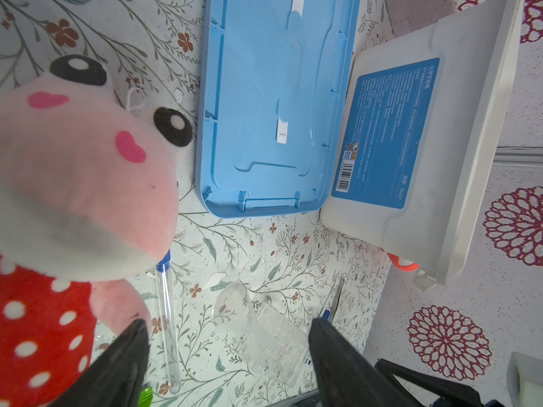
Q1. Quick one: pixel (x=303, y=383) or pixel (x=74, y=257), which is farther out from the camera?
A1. Pixel (x=303, y=383)

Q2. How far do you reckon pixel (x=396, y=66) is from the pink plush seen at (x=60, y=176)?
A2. 41.1 cm

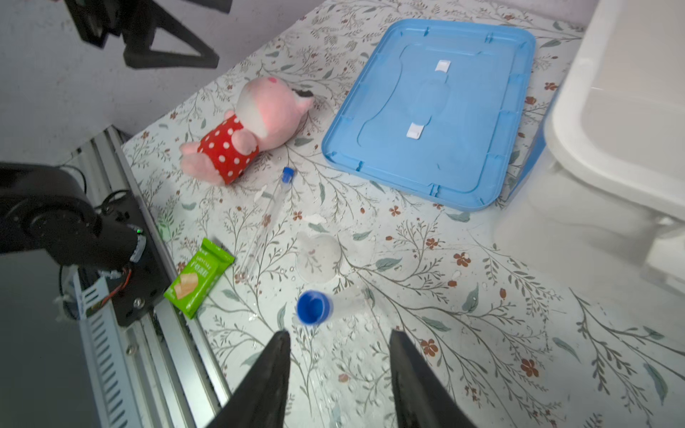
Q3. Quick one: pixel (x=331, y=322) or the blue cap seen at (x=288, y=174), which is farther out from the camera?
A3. The blue cap seen at (x=288, y=174)

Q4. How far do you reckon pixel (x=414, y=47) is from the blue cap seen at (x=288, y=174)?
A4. 32.0 cm

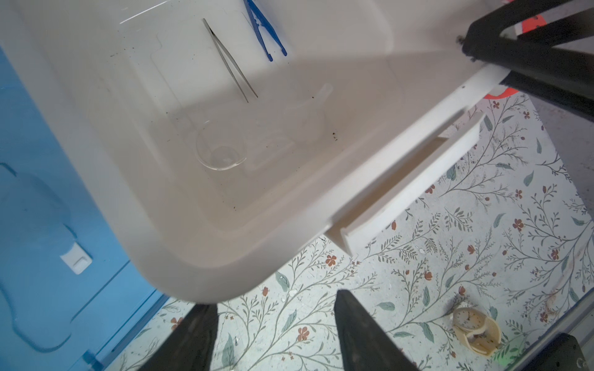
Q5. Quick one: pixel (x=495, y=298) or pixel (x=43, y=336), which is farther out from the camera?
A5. Pixel (x=495, y=298)

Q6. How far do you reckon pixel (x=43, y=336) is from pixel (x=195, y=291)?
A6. 26.3 cm

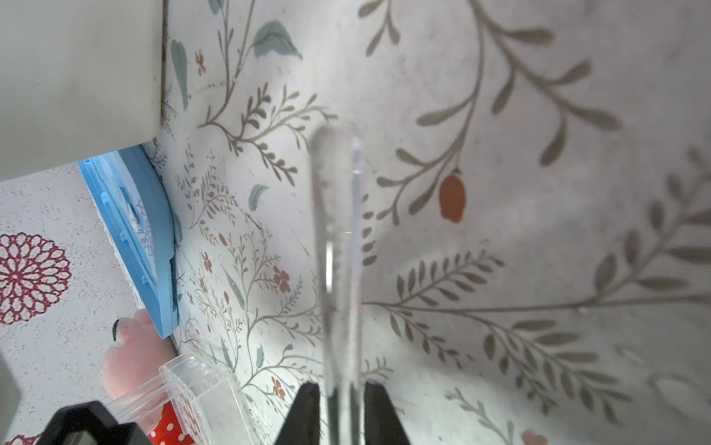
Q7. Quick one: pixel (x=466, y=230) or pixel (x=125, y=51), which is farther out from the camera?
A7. Pixel (x=125, y=51)

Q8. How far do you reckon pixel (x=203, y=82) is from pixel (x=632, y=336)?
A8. 17.2 cm

